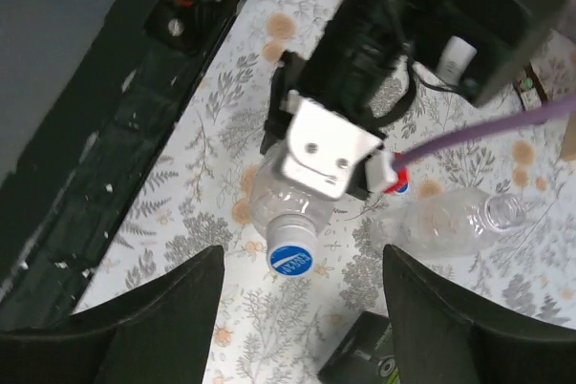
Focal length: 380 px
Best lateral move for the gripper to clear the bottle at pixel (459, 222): left.
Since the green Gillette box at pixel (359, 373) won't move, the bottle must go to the left in the image to meet it.
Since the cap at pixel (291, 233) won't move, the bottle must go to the left in the image to meet it.
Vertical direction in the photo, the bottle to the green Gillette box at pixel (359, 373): down.
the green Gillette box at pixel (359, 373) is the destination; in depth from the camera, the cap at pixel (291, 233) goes farther
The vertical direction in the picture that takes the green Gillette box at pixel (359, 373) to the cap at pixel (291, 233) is up.
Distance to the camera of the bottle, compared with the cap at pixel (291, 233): farther.
